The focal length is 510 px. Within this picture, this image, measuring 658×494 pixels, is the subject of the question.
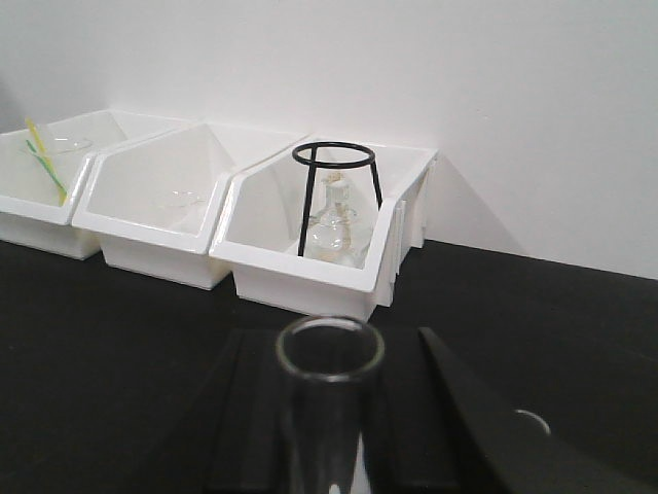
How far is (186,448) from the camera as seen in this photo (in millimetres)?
73

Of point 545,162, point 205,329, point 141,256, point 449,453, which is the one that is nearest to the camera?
point 449,453

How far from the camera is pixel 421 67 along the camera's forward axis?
0.55m

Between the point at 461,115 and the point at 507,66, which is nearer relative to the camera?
the point at 507,66

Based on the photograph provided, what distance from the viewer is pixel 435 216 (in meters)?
0.60

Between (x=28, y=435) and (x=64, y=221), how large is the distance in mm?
232

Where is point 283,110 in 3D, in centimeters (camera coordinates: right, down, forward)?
(-5.6, -14.6, 62.7)

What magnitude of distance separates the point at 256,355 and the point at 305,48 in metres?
0.54

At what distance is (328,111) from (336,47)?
7.2 cm

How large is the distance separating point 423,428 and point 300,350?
27 millimetres

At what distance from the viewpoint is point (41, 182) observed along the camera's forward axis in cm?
60.4

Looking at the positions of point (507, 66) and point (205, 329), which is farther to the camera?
point (507, 66)

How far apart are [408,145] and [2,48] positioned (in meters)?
0.62

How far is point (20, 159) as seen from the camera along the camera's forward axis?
0.59 metres

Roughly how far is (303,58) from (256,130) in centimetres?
10.9

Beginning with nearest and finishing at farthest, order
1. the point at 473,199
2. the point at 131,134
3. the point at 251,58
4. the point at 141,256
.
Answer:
the point at 141,256, the point at 473,199, the point at 251,58, the point at 131,134

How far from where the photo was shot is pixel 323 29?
0.57 meters

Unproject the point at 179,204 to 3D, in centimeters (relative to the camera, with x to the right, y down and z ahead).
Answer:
(-18.3, -3.0, 62.4)

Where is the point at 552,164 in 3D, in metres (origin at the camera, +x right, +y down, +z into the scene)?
(0.233, -0.068, 0.534)

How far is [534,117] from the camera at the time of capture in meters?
0.52

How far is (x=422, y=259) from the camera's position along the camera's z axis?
0.56 m

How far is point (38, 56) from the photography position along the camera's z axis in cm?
73.8

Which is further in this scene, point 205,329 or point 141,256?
point 141,256
